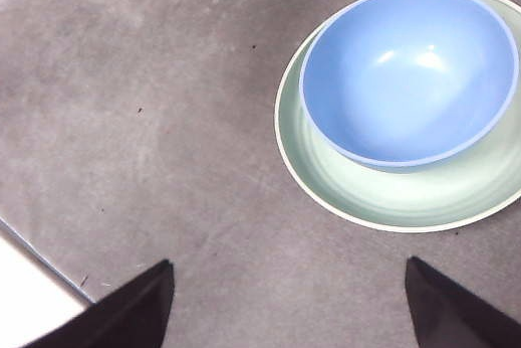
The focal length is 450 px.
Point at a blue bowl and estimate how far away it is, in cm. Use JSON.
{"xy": [409, 72], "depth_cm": 36.1}
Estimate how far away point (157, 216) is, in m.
0.37
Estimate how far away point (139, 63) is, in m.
0.45
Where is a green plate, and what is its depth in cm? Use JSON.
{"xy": [454, 193], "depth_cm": 30.7}
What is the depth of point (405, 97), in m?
0.35
